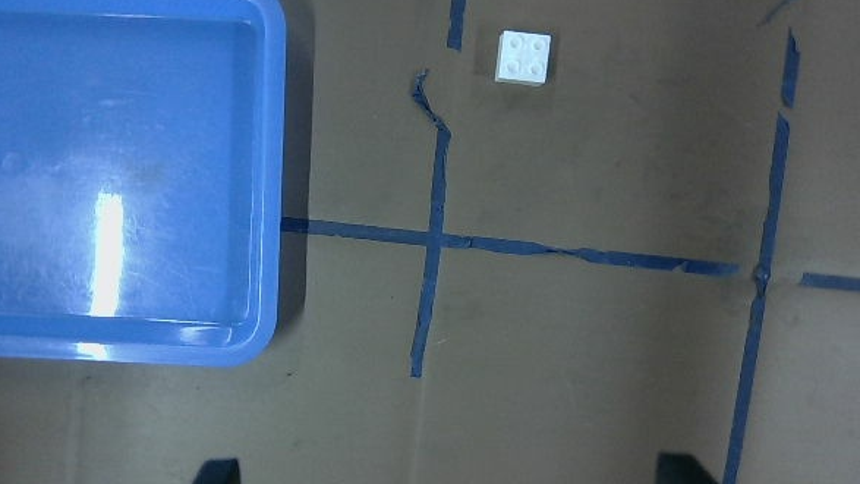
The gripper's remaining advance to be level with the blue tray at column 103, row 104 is 13.1 inches.
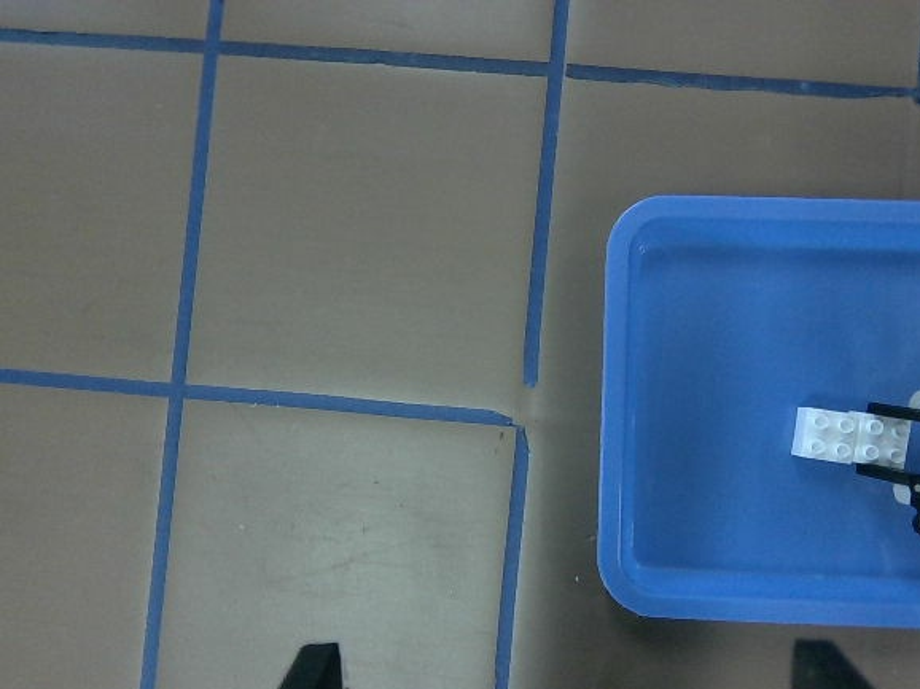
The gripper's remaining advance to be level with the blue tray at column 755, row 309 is 13.6 inches.
